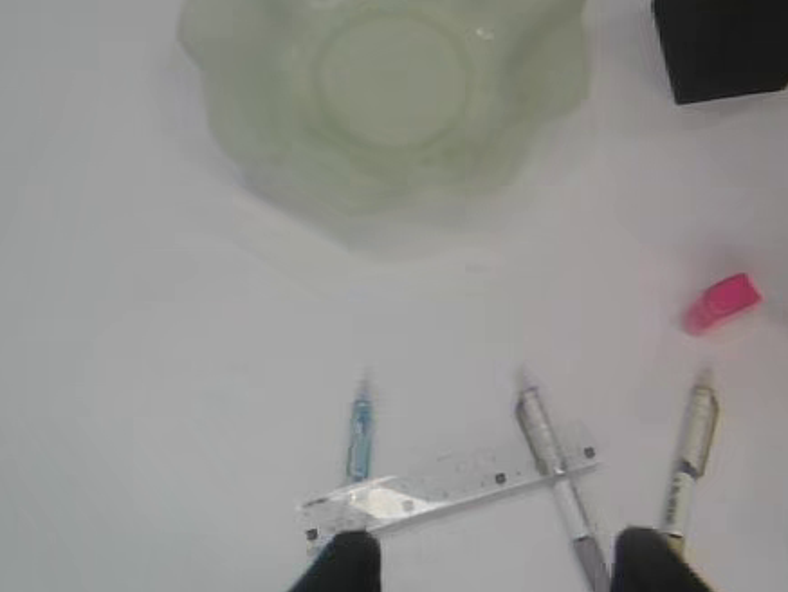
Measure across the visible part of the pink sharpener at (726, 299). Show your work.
Physical size ~ 4.2 cm
Edge pixels: (683, 323), (753, 285)
Size in the image = sqrt((753 - 683)**2 + (323 - 285)**2) = 80 px
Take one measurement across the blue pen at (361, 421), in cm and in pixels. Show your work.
Physical size ~ 5.8 cm
Edge pixels: (357, 483), (364, 378)
Size in the image = sqrt((364 - 357)**2 + (483 - 378)**2) = 105 px
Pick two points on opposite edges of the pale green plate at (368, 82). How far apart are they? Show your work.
Physical size ~ 20.3 cm
Edge pixels: (204, 83), (586, 83)
Size in the image = 586 - 204 = 382 px
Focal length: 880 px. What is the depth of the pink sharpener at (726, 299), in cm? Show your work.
Distance from the camera = focal length * physical size / size in the image = 880 * 4.2 / 80 = 46.2 cm
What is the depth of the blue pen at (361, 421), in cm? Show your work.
Distance from the camera = focal length * physical size / size in the image = 880 * 5.8 / 105 = 48.6 cm
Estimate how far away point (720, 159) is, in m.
0.535
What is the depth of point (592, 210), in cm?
52.0
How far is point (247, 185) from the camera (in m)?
0.506
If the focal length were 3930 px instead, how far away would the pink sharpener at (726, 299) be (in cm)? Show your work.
Distance from the camera = focal length * physical size / size in the image = 3930 * 4.2 / 80 = 206.3 cm
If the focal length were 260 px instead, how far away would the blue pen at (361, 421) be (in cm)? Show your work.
Distance from the camera = focal length * physical size / size in the image = 260 * 5.8 / 105 = 14.4 cm
